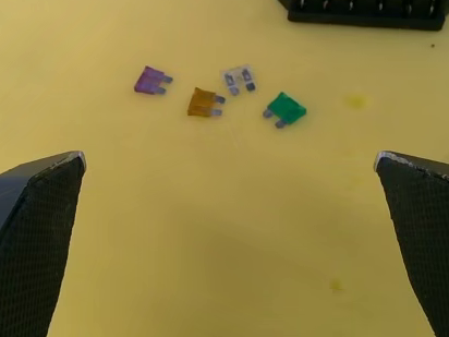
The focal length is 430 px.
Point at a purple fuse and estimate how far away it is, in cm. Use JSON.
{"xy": [152, 77], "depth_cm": 26.2}
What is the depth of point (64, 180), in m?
0.090
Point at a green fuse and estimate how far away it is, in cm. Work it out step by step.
Pixel: (282, 107)
Edge pixels: (272, 102), (295, 120)
Size in the image = sqrt((295 - 272)**2 + (120 - 102)**2) = 29 px
Physical size ~ 1.6 cm
Depth = focal length * physical size / size in the image = 430 * 1.6 / 29 = 23.7 cm
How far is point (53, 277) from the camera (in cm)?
8.1
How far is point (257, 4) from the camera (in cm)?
29.6
